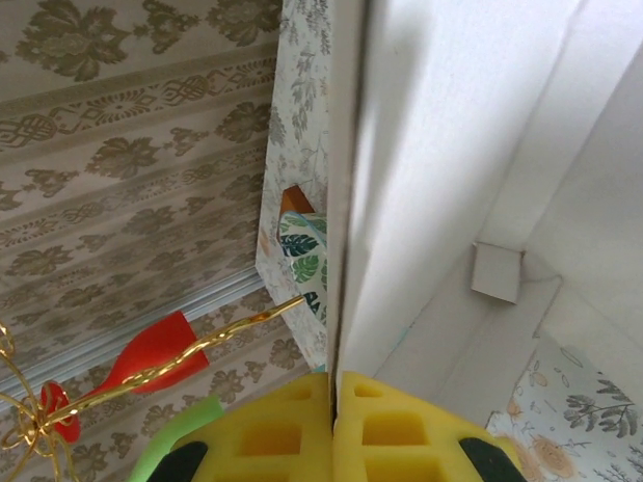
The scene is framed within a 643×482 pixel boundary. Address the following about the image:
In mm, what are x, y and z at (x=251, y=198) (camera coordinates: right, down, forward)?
(-109, -66, 636)

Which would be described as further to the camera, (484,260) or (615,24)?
(484,260)

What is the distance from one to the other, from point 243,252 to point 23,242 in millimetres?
404

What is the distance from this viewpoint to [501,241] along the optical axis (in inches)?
8.13

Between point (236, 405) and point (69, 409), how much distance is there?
0.481m

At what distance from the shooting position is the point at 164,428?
0.428 metres

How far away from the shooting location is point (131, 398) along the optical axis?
787 millimetres

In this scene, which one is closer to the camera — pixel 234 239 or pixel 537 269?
pixel 537 269

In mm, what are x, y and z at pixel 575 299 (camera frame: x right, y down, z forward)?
(124, 29, 194)

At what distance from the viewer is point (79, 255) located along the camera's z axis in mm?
526

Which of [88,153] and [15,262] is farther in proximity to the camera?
[15,262]

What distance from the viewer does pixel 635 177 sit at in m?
0.147

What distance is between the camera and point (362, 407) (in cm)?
7.3

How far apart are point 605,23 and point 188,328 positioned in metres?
0.496

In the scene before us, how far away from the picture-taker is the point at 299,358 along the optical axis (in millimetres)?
875

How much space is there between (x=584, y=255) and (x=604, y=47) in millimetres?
85

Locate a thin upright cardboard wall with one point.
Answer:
(438,145)

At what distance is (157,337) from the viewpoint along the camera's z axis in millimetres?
480
